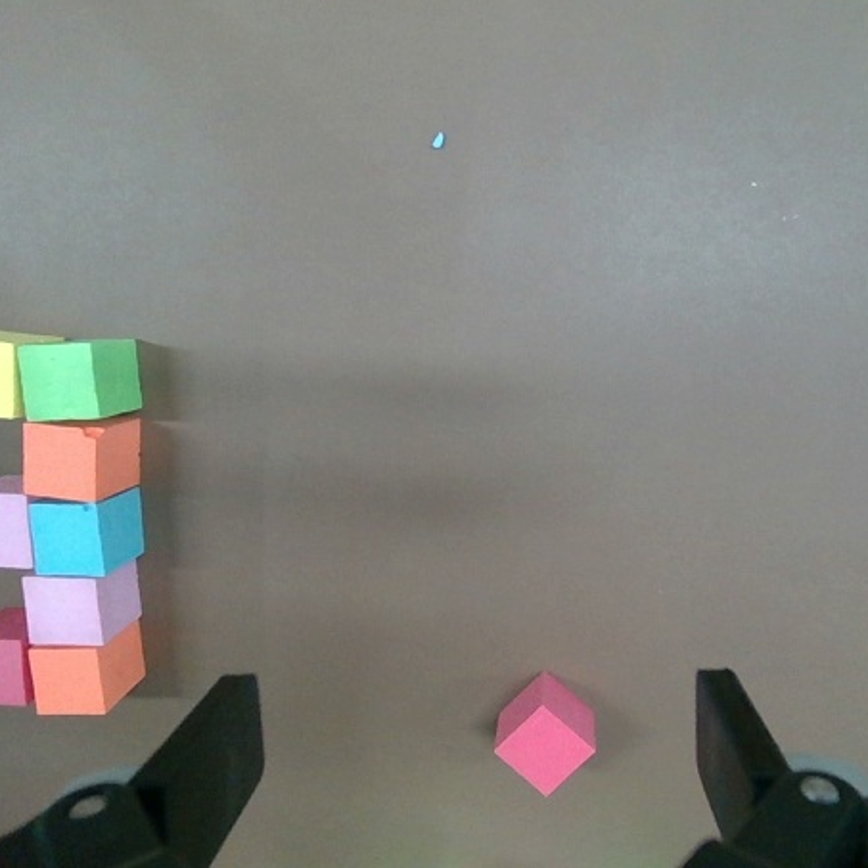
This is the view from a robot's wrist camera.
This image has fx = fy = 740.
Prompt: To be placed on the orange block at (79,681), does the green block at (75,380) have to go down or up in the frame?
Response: Down

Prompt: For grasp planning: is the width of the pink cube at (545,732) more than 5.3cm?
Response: Yes

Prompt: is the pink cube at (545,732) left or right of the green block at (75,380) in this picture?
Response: Right

